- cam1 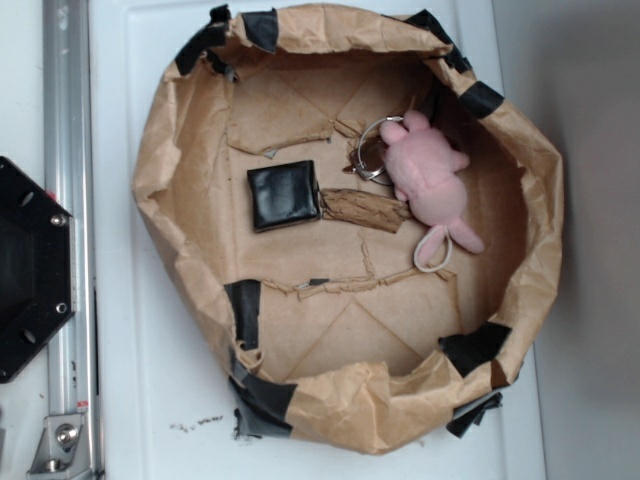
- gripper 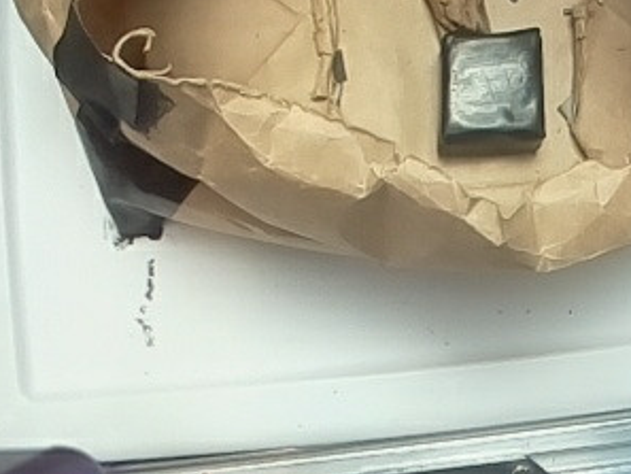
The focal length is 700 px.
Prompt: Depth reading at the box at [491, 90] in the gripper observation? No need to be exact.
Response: 27 centimeters

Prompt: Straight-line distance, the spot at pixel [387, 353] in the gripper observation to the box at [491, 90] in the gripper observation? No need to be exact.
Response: 11 centimeters

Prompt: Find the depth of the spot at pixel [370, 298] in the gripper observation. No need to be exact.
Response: 29 centimeters

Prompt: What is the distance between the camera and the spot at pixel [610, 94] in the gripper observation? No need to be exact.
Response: 28 centimeters

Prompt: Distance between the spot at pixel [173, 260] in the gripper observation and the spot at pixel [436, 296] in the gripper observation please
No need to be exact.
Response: 11 centimeters

